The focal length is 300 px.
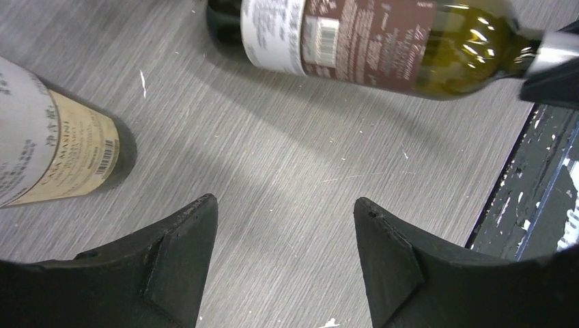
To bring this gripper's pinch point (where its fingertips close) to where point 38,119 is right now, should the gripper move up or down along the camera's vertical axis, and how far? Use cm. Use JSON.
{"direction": "up", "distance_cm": 3.7}

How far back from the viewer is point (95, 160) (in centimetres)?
17.9

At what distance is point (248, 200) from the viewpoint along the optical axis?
0.930 feet

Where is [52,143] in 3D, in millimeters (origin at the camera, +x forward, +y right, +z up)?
(133, -108, 10)

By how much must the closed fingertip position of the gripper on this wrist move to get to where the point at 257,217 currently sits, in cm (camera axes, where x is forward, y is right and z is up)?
(13.5, -2.8, -3.2)

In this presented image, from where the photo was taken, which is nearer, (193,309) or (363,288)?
(193,309)

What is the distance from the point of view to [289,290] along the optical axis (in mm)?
289

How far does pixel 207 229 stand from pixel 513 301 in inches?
4.40

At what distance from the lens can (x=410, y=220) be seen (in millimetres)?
318

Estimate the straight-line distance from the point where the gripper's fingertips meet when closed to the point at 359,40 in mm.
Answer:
111

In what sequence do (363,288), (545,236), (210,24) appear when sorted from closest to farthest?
(210,24) → (363,288) → (545,236)

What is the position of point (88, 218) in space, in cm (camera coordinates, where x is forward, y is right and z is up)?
(25.5, -17.5, -4.6)

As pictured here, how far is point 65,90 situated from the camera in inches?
10.03

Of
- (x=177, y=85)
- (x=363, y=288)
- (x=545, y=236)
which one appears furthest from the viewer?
(x=545, y=236)

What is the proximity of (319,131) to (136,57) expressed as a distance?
0.184 m

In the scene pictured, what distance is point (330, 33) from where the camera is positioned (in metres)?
0.187

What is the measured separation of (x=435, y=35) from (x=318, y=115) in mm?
144

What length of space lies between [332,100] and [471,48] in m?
0.147

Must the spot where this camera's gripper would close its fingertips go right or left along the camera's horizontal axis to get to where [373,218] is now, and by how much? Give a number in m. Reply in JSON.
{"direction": "right", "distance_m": 0.035}

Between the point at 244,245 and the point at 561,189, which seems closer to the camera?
the point at 244,245

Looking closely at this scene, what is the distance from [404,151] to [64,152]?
0.961ft

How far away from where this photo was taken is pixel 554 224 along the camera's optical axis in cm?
35.1

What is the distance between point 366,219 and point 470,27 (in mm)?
130

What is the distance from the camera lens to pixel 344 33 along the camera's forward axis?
184mm

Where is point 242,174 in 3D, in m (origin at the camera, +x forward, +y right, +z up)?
(0.283, -0.044, -0.008)

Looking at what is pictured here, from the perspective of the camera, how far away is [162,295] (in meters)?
0.087

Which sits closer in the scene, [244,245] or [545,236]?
[244,245]
